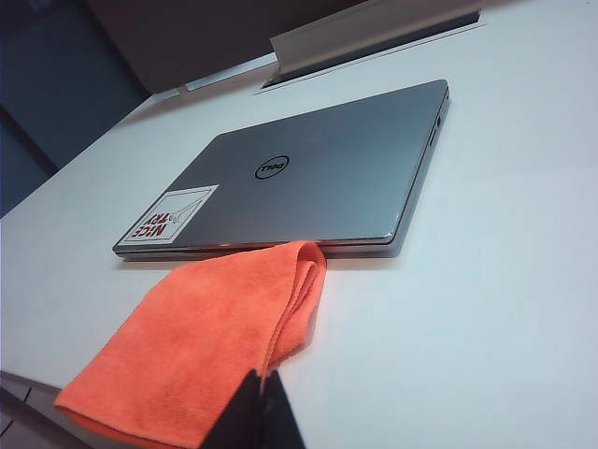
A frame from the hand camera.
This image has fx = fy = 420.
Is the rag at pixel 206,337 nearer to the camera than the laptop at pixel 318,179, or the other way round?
The rag.
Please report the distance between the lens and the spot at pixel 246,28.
0.853 m.
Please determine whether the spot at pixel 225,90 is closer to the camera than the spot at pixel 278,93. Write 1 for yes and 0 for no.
0
